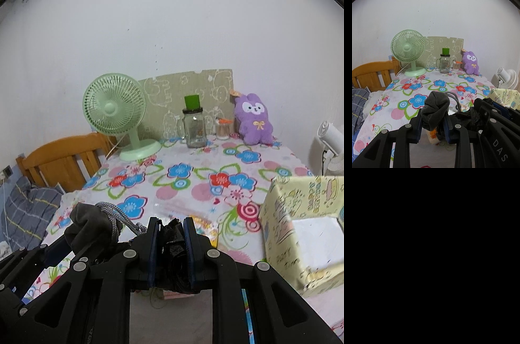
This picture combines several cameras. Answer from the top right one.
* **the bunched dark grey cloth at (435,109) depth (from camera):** 9.8 centimeters
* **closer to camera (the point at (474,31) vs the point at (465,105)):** The point at (465,105)
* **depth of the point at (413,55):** 44.2 centimeters
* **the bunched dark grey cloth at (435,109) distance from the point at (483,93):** 38.0 centimeters
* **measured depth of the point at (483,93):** 37.4 centimeters
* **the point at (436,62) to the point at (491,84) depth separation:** 21.1 centimeters
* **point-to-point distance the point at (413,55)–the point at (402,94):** 23.6 centimeters
